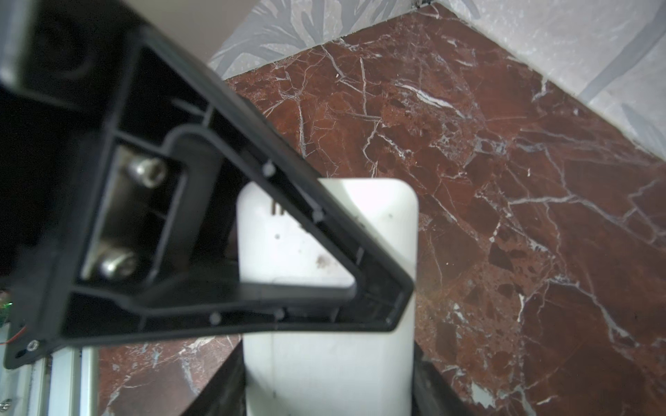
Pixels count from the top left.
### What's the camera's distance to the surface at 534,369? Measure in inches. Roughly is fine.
It's 9 in away.

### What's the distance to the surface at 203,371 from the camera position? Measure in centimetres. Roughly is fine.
24 cm.

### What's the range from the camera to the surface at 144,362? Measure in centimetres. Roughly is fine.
About 24 cm from the camera.

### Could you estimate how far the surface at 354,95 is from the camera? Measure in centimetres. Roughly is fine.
40 cm from the camera.

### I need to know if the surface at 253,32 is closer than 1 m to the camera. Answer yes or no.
Yes

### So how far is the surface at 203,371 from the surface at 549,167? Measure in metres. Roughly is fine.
Straight line: 0.47 m.

